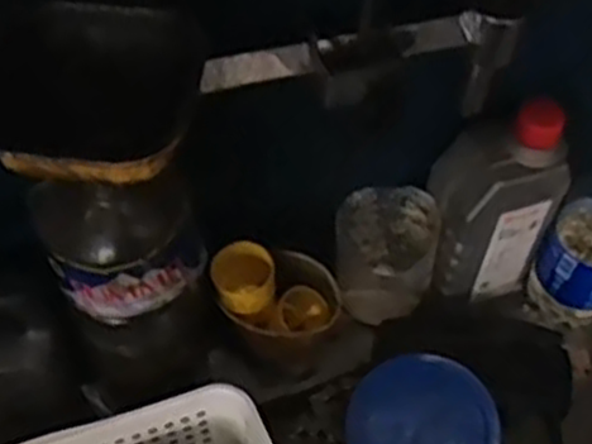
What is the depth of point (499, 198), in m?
0.603
